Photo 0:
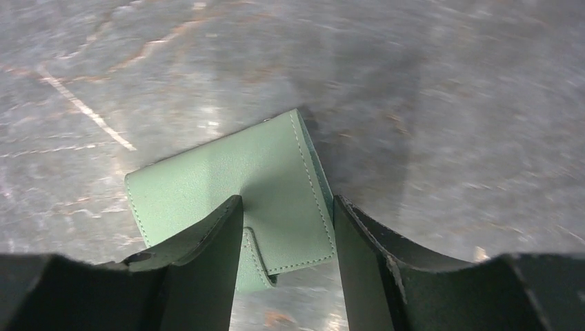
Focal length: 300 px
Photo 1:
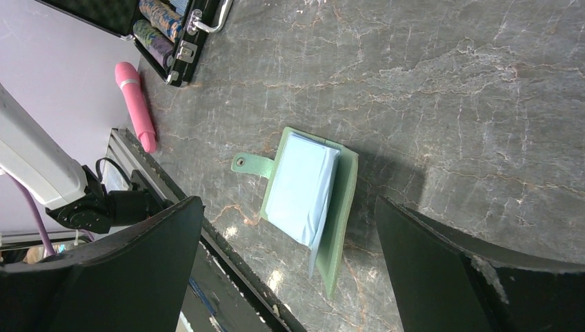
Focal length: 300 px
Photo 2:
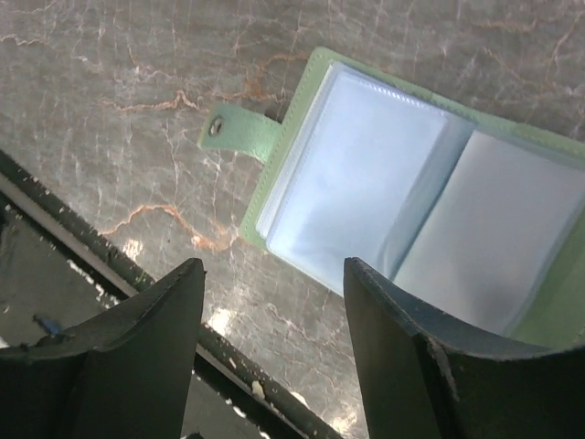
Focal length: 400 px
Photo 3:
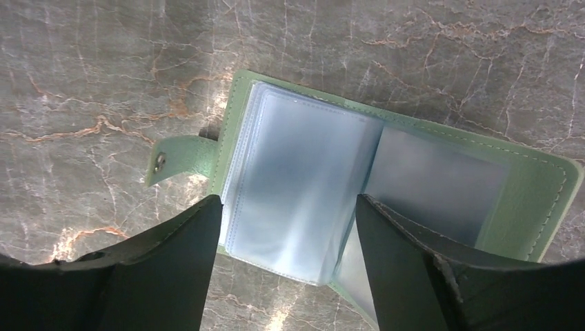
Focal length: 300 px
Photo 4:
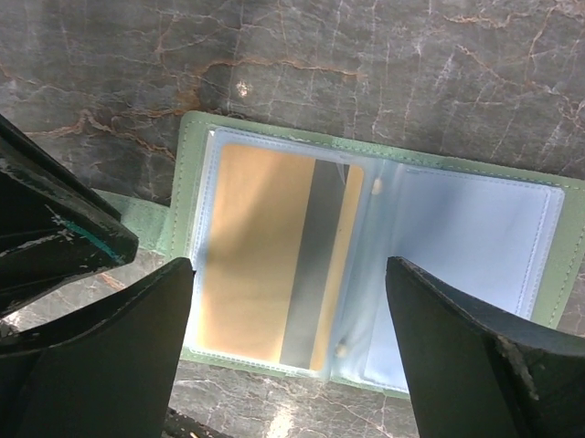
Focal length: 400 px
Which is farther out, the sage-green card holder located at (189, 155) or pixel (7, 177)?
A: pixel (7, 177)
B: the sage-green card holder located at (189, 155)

B

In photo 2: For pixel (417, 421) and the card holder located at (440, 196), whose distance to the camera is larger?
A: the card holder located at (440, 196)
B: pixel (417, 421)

A

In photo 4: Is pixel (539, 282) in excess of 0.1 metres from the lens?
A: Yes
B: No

A

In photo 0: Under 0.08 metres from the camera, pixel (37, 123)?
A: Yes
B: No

B

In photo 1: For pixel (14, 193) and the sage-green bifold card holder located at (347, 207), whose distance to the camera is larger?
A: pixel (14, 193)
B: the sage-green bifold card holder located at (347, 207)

A

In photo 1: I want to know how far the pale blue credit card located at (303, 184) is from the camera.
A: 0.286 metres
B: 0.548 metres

A

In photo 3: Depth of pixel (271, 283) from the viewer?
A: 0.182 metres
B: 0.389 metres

A

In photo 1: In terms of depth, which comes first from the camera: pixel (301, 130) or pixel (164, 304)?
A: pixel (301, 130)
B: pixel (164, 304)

B

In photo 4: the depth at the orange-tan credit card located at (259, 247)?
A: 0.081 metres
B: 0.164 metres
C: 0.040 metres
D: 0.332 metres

B

